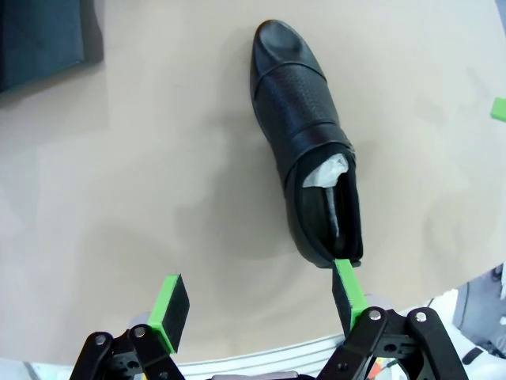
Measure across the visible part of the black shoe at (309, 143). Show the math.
Physical size ~ 7.0 cm
Edge pixels: (275, 154), (344, 133)
Size in the image = sqrt((344 - 275)**2 + (154 - 133)**2) = 72 px
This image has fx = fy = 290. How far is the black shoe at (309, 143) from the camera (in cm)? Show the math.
Distance = focal length * physical size / size in the image = 290 * 7.0 / 72 = 28.2 cm
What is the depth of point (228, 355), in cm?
36.2
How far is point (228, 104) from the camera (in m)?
0.312
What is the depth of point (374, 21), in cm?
32.0
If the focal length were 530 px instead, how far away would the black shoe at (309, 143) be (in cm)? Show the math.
Distance = focal length * physical size / size in the image = 530 * 7.0 / 72 = 51.5 cm
